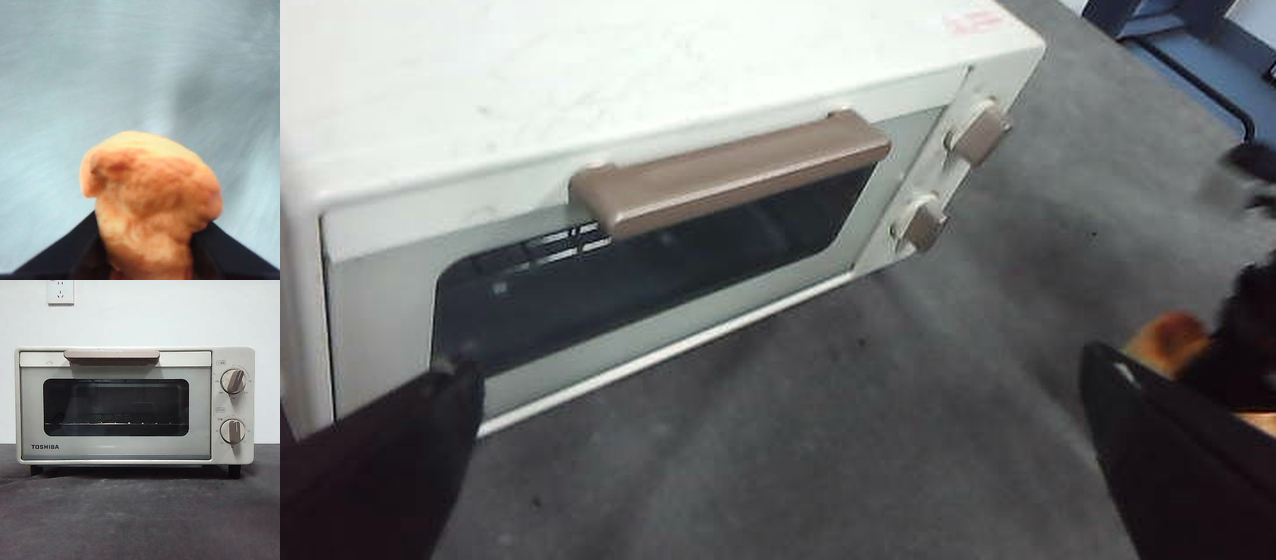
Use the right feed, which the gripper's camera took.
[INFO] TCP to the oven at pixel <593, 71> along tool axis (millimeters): 180
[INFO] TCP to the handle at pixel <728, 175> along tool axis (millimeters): 168
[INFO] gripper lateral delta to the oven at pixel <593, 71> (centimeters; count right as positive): -6.9
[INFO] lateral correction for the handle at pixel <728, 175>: left
